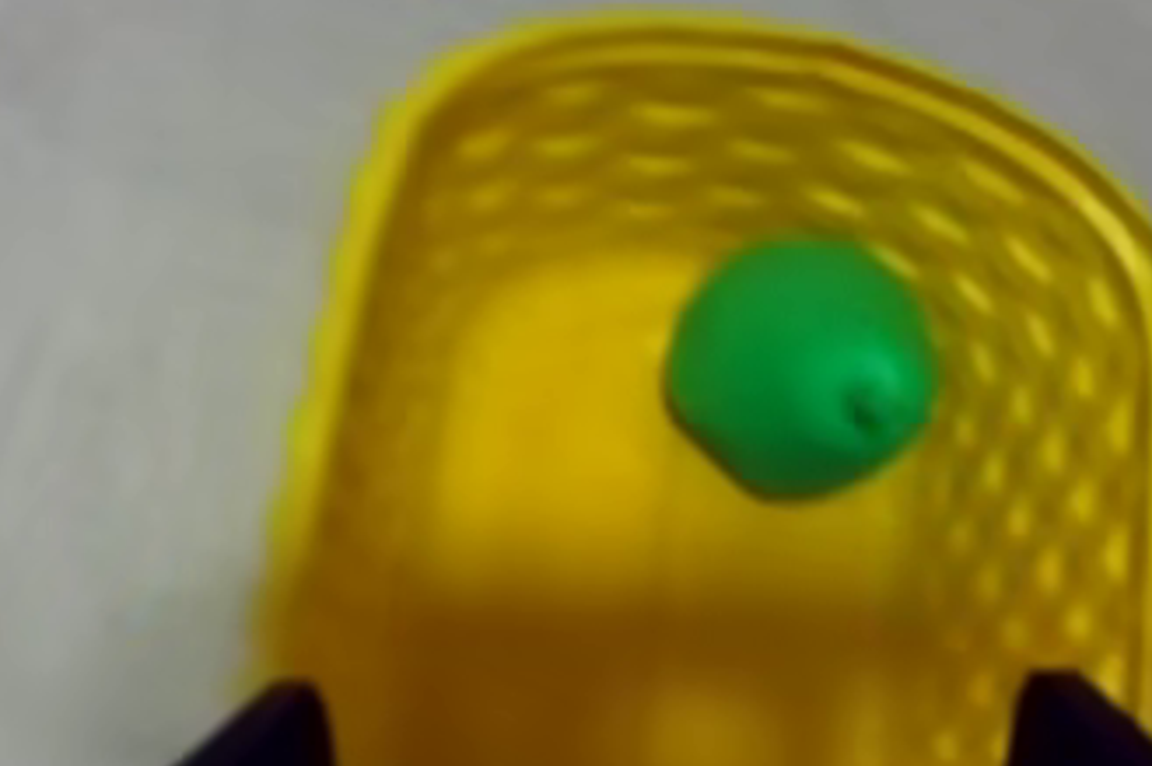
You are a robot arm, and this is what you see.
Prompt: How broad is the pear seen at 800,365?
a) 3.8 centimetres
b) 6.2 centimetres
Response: b

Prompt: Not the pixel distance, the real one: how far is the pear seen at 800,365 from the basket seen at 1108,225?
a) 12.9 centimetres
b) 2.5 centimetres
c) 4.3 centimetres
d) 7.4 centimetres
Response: d

